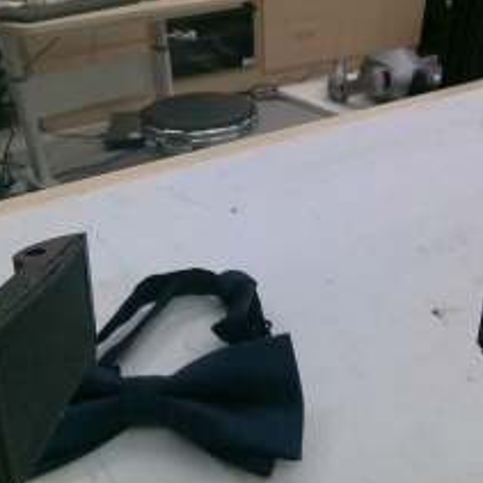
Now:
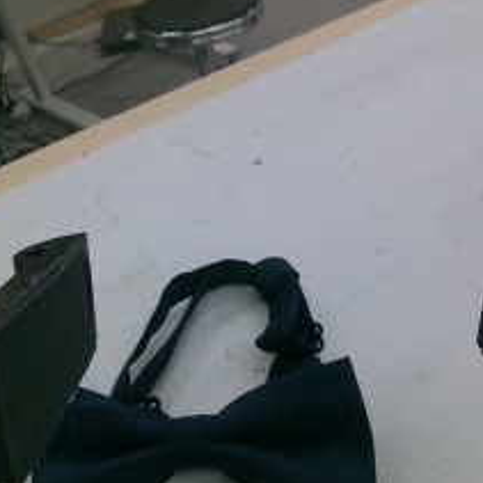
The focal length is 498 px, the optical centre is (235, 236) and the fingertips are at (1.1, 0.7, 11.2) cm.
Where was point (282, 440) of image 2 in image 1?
[224, 399]
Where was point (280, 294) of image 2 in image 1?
[237, 296]
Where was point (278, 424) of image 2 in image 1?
[222, 383]
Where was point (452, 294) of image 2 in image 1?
[388, 315]
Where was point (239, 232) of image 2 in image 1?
[210, 259]
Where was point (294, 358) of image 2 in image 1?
[243, 340]
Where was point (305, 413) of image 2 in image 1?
[247, 375]
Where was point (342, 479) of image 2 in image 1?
[273, 431]
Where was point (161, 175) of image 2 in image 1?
[147, 211]
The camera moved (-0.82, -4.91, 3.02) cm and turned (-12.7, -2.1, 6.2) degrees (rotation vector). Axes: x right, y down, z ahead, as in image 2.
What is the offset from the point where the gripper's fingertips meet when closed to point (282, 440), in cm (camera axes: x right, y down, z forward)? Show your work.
Same point in image 1: (224, 399)
Lens distortion: small
With the camera's turn undone = (224, 399) rotated by (12.7, 2.1, -6.2) degrees = (253, 283)
Disparity in y = 283 - 440 = -157 px
Pixels from centre = 283 - 236 = 47 px
Depth = (focal length * move down - pixels from centre * move ahead) / disparity = (498 * (-4.91) - 47 * 3.02) / (-157) = (-2445.18 - 141.94) / (-157) = -2587.12 / (-157) = 16.5 cm
Right of the camera = (x - centre x) * depth / focal length = (282 - 235) * 16.5 / 498 = 1.6 cm
Down from the camera = (y - centre y) * depth / focal length = (440 - 236) * 16.5 / 498 = 6.8 cm
Offset = (right, down, depth) - fingertips = (1.6, 6.8, 16.5) - (1.1, 0.7, 11.2) = (0.5, 6.1, 5.3) cm
Is that point where the fingertips would close? no
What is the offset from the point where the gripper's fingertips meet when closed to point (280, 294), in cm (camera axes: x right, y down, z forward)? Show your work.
Same point in image 1: (237, 296)
Lens distortion: small
With the camera's turn undone = (237, 296) rotated by (12.7, 2.1, -6.2) degrees = (256, 184)
Disparity in y = 184 - 294 = -110 px
Pixels from centre = 184 - 236 = -52 px
Depth = (focal length * move down - pixels from centre * move ahead) / disparity = (498 * (-4.91) - (-52) * 3.02) / (-110) = (-2445.18 - (-157.04)) / (-110) = -2288.14 / (-110) = 20.8 cm
Right of the camera = (x - centre x) * depth / focal length = (280 - 235) * 20.8 / 498 = 1.9 cm
Down from the camera = (y - centre y) * depth / focal length = (294 - 236) * 20.8 / 498 = 2.4 cm
Offset = (right, down, depth) - fingertips = (1.9, 2.4, 20.8) - (1.1, 0.7, 11.2) = (0.8, 1.7, 9.6) cm
Is that point where the fingertips would close? no
